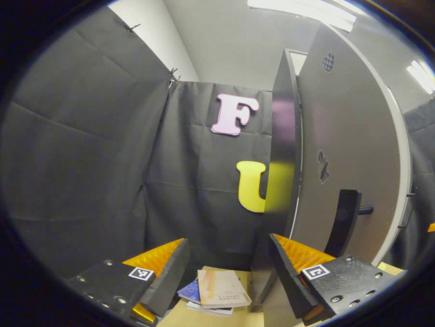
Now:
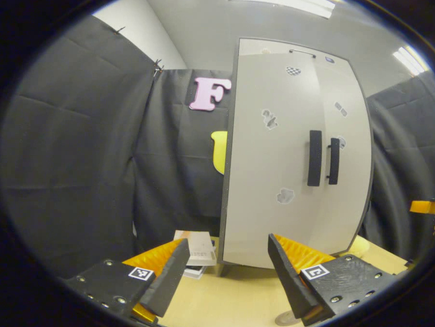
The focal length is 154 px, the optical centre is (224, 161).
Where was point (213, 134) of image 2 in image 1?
[238, 165]
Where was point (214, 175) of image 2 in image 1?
[240, 211]
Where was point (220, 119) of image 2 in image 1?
[246, 147]
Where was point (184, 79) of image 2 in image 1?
[204, 95]
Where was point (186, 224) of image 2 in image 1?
[208, 263]
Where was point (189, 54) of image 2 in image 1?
[205, 69]
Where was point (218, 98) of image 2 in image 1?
[244, 120]
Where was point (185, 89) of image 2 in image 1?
[206, 108]
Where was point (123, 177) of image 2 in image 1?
[133, 209]
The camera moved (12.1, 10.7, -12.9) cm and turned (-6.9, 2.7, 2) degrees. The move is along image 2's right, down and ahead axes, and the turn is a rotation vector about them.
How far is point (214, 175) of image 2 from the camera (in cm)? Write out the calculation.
In image 1: (240, 211)
Lens distortion: too large to triangulate
Estimated depth ≈ 97.9 cm
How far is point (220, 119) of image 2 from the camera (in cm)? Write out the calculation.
In image 1: (246, 147)
Lens distortion: too large to triangulate
Estimated depth ≈ 104.2 cm
